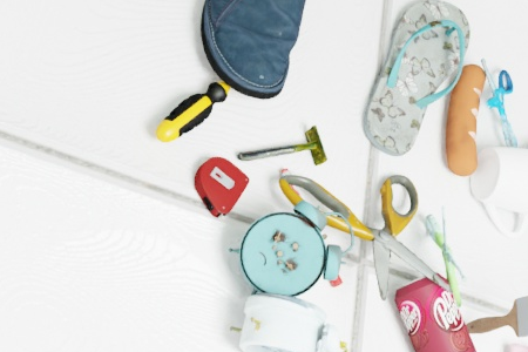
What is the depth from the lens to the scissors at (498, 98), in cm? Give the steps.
Edge pixels: (500, 69), (506, 146)
Actual size across the line of sight ≈ 10.1 cm
Apparent size = √((506 - 500)² + (146 - 69)²) = 77 px
Focal length ≈ 1080 px
Distance from the camera = focal length · actual size / apparent size = 1080 · 10.1 / 77 = 141.7 cm
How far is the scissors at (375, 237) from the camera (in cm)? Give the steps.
Edge pixels: (279, 176), (447, 289)
Actual size across the line of sight ≈ 22.5 cm
Apparent size = √((447 - 279)² + (289 - 176)²) = 202 px
Distance from the camera = focal length · actual size / apparent size = 1080 · 22.5 / 202 = 120.3 cm
